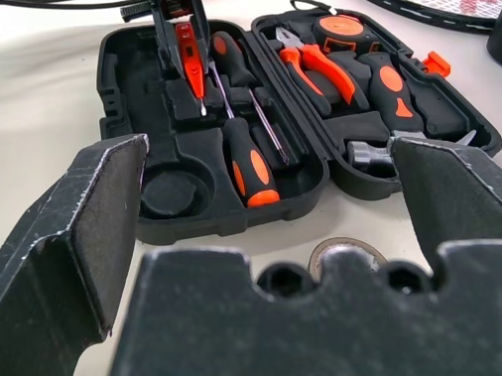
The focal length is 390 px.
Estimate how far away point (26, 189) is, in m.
0.27
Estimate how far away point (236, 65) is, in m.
0.35
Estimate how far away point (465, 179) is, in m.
0.07
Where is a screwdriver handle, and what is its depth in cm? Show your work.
Pixel: (251, 170)
Endpoints: (232, 167), (263, 156)
Span in pixels = sqrt((263 - 232)^2 + (167 - 156)^2) = 33 px
Real span ≈ 2.2 cm
Distance from the camera = focal length * real span / span in pixels = 390 * 2.2 / 33 = 26.0 cm
